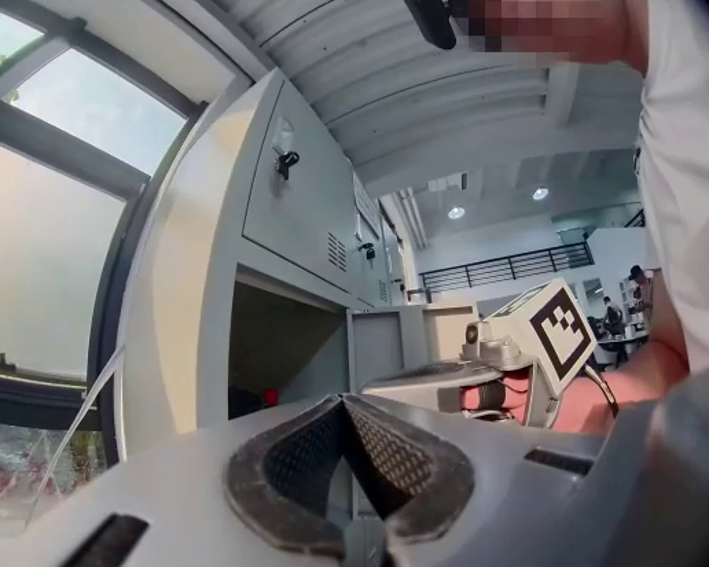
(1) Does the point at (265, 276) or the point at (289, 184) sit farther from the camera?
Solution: the point at (289, 184)
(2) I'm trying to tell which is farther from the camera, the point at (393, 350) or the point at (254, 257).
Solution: the point at (393, 350)
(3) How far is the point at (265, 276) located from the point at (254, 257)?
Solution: roughly 2.8 cm
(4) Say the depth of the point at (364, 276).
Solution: roughly 53.5 cm
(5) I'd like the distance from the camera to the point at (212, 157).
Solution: roughly 27.5 cm
